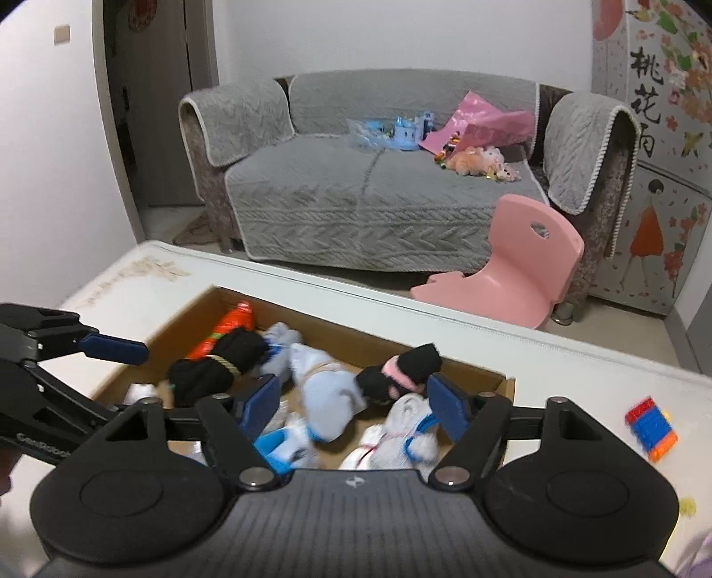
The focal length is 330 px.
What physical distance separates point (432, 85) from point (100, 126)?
57.97 inches

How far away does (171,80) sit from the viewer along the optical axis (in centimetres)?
146.7

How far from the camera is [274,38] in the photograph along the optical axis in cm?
129.6

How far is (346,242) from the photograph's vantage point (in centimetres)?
110.1

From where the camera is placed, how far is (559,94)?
954 mm

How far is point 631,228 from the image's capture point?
825mm

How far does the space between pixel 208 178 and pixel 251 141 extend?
24.0 cm

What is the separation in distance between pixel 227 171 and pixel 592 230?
130.0 cm

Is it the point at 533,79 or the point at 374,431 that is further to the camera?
the point at 533,79

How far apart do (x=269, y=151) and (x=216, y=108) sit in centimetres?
32.3

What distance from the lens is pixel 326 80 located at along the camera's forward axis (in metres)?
1.311

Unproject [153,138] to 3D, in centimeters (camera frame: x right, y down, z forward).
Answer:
(-139.3, -114.3, 176.1)

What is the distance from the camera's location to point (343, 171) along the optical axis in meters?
1.054

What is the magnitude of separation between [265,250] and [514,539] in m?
1.321

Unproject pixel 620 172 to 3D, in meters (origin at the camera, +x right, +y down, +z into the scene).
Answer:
(0.708, -0.350, 0.615)

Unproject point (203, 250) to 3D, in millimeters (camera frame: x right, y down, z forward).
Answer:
(-755, -265, 1509)

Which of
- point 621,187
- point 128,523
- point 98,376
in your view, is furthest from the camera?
point 621,187

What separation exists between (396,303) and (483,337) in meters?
0.109

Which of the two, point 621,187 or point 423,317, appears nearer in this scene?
point 423,317

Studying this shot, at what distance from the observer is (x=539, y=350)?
0.314m

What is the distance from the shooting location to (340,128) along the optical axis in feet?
4.540

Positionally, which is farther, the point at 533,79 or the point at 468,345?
the point at 533,79

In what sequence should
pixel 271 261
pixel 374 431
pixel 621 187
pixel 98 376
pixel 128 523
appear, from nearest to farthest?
pixel 128 523, pixel 374 431, pixel 98 376, pixel 621 187, pixel 271 261
